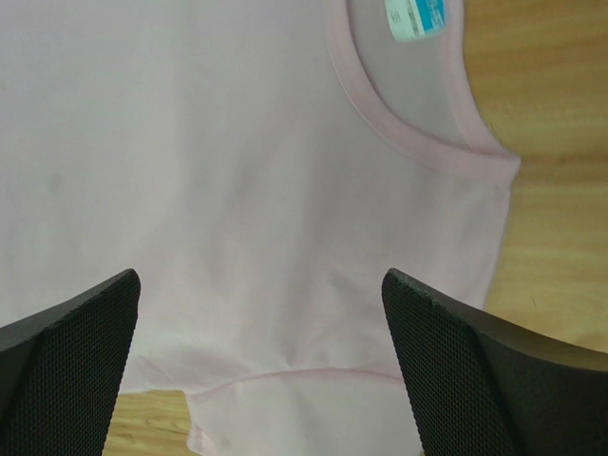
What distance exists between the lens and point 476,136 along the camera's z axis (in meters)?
0.230

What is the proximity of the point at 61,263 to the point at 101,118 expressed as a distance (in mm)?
119

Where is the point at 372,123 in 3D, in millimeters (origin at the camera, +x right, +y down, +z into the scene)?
(39, -60, 239)

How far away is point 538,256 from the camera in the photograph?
0.234 meters

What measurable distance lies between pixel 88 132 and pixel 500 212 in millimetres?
271

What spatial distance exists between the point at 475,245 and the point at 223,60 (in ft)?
0.609

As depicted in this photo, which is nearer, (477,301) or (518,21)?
(518,21)

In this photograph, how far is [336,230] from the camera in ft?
0.835

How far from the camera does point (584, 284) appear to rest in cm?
23.2

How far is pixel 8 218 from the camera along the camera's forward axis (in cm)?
30.7

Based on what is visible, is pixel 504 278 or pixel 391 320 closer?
pixel 391 320

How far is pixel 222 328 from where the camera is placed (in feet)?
0.929

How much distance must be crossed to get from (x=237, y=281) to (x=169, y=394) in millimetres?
111

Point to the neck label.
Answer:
[416,17]

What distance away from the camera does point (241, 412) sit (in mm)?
292

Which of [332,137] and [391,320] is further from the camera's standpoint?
[332,137]

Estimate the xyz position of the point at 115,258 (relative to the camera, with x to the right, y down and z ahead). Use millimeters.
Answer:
(-140, 23, 292)

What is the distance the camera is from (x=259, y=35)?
0.798 ft
